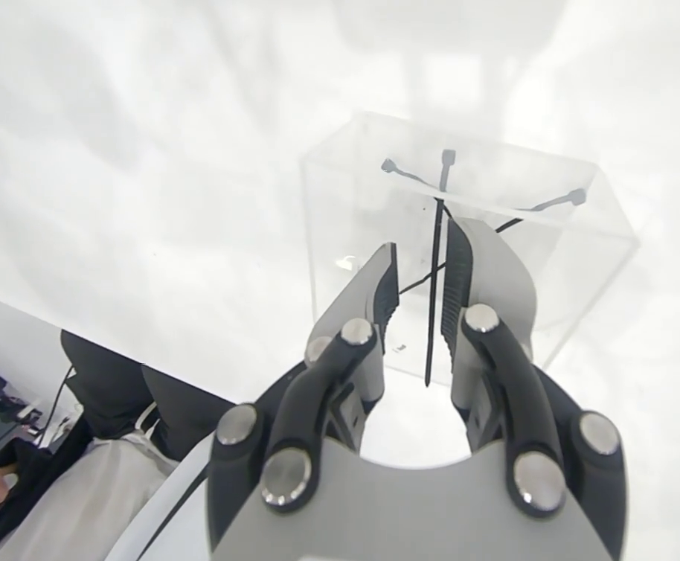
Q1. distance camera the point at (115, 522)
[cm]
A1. 90.5 cm

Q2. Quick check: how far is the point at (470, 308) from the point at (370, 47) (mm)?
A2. 90 mm

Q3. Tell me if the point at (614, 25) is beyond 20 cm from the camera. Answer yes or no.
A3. no

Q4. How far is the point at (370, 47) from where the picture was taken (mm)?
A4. 102 mm

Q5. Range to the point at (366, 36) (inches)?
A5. 3.9 in

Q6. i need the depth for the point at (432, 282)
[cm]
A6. 15.6 cm

